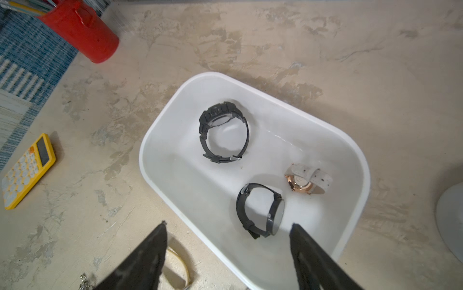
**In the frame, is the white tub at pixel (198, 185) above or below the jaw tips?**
above

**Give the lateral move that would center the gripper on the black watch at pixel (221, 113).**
left 1.3cm

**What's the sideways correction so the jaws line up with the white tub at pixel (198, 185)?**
left 4.9cm

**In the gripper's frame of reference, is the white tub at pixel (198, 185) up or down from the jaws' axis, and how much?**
down 7.9cm

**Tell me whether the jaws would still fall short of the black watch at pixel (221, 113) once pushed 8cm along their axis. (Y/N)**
Y

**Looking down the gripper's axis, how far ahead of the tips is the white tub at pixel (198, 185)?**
13.6cm

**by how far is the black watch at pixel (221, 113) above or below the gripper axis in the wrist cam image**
up 2.1cm

